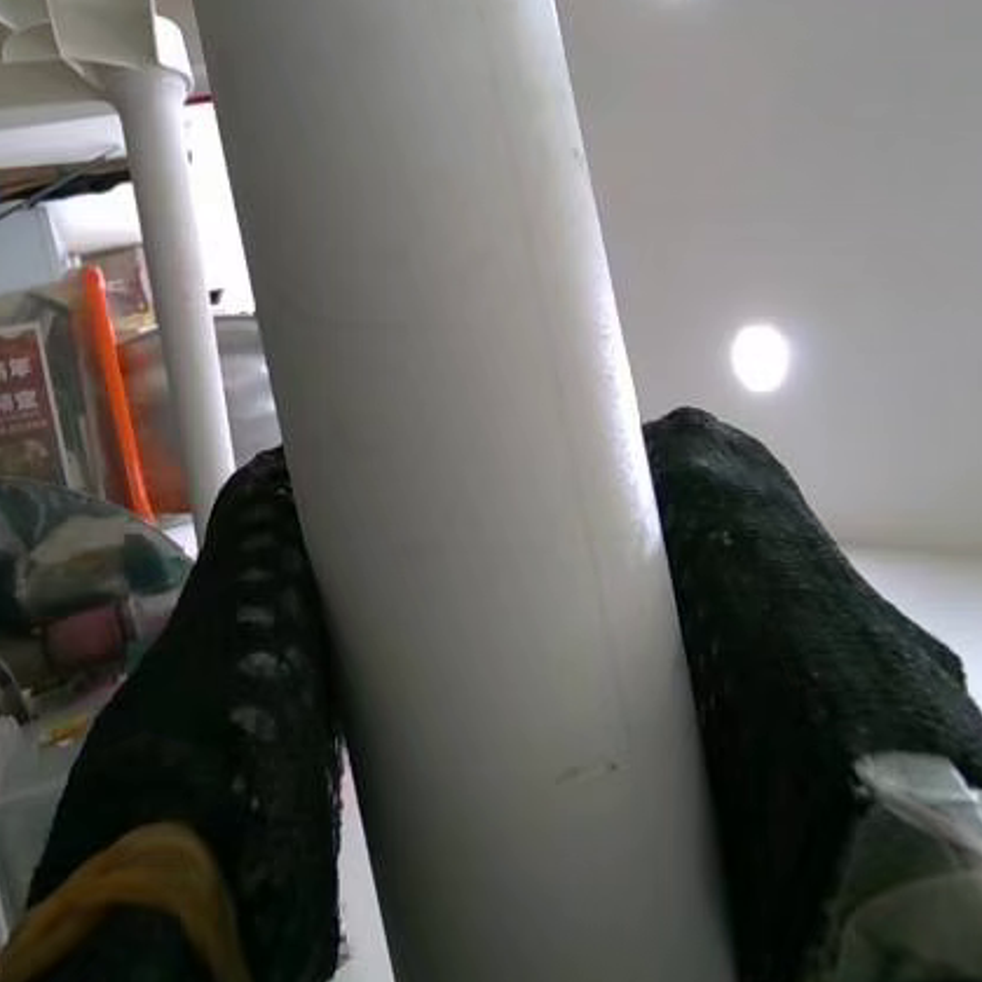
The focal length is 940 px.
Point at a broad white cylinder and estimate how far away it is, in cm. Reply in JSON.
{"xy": [383, 41], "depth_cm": 6.6}
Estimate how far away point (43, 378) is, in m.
1.084
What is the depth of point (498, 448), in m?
0.067
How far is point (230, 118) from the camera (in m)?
0.074
